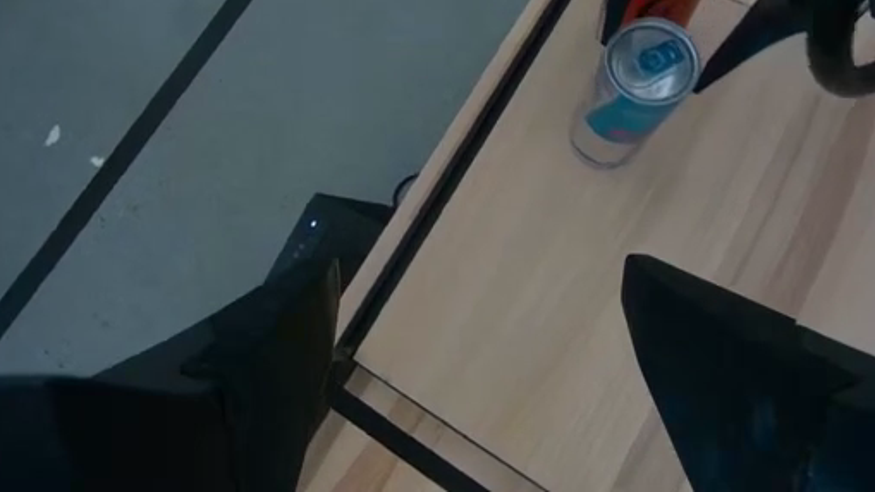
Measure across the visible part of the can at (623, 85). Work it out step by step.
Physical span ≈ 5.1 cm
Endpoints: (599, 63), (663, 121)
Apparent span = sqrt((663 - 599)^2 + (121 - 63)^2) = 86 px
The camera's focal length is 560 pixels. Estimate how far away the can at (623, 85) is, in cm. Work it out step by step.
Depth = focal length * physical span / apparent span = 560 * 5.1 / 86 = 33.2 cm
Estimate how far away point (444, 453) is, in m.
0.422
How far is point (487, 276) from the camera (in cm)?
41.2
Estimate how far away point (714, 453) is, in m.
0.081
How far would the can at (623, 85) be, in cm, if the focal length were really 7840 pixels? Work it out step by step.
Depth = focal length * physical span / apparent span = 7840 * 5.1 / 86 = 464.9 cm
